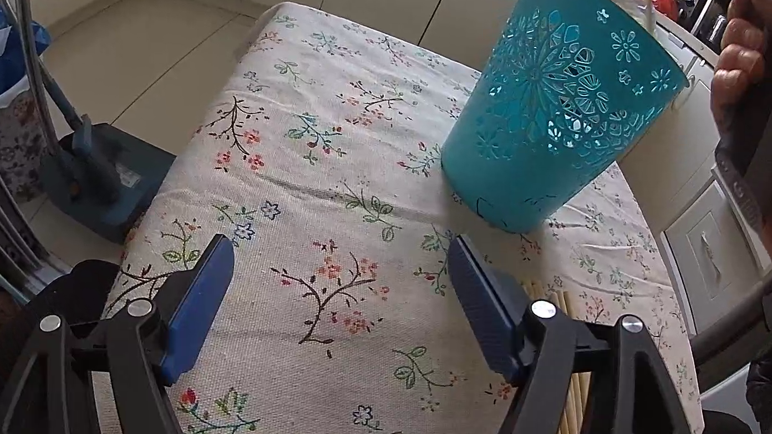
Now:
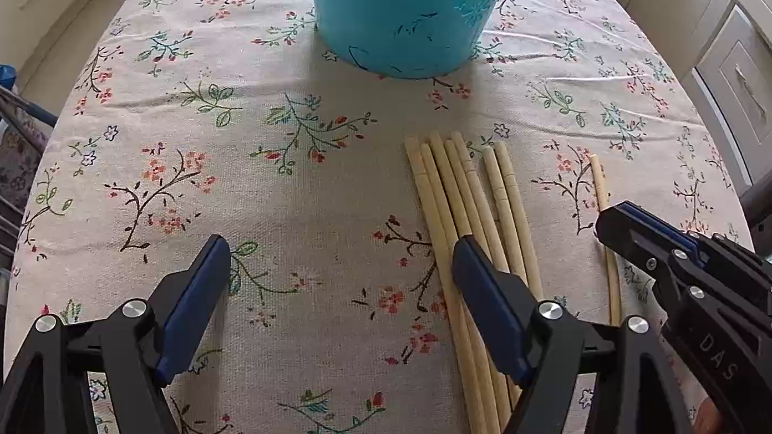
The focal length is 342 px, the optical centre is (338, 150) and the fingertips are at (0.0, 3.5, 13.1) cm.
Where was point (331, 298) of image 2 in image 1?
[472, 390]
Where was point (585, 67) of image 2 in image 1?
[603, 237]
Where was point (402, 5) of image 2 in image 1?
[539, 186]
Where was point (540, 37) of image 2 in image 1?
[578, 209]
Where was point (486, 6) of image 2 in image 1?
[575, 194]
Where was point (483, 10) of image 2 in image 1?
[573, 196]
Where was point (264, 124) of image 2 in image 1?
[420, 248]
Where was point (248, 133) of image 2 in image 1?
[409, 253]
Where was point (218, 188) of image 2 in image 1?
[393, 298]
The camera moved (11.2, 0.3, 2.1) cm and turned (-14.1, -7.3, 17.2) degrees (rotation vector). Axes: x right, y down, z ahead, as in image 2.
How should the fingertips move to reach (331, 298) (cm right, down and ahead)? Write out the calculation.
In image 1: (472, 390)
Lens distortion: too large to triangulate
Estimated depth ~ 11.6 cm
Right of the camera ~ -0.2 cm
Down from the camera ~ 5.4 cm
From the fingertips = (right, down, depth) - fingertips = (-0.2, 5.4, 11.6) - (0.0, 3.5, 13.1) = (-0.2, 1.9, -1.5) cm
Between the fingers? maybe
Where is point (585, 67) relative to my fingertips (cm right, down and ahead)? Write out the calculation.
In image 1: (603, 237)
Lens distortion: too large to triangulate
Estimated depth ~ 19.9 cm
Right of the camera ~ 18.3 cm
Down from the camera ~ -6.1 cm
From the fingertips = (right, down, depth) - fingertips = (18.3, -6.1, 19.9) - (0.0, 3.5, 13.1) = (18.3, -9.6, 6.8) cm
Between the fingers? no
